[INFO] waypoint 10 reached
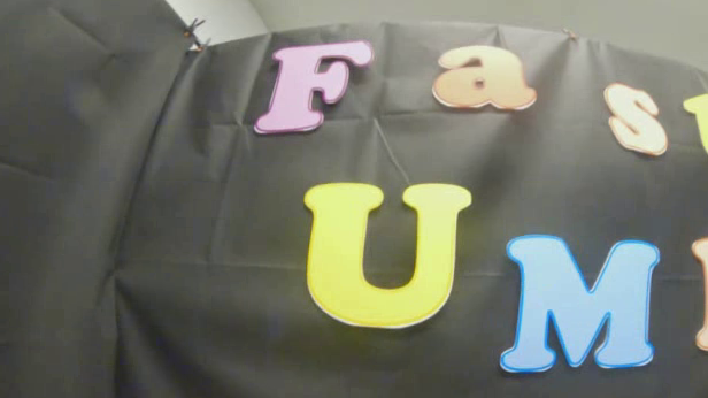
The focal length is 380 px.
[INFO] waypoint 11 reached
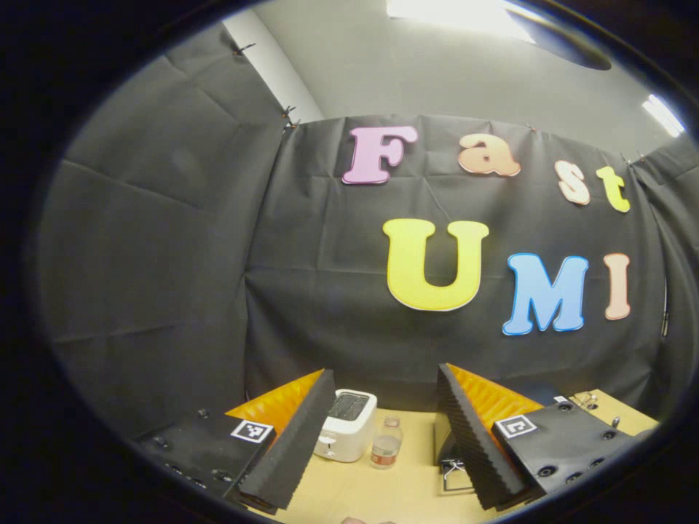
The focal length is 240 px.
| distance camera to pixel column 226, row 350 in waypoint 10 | 72 centimeters |
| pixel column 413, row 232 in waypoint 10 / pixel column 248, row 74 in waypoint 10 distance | 72 centimeters |
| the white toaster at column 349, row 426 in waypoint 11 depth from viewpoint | 39 centimeters |
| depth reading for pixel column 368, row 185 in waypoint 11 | 83 centimeters |
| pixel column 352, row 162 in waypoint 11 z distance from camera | 88 centimeters |
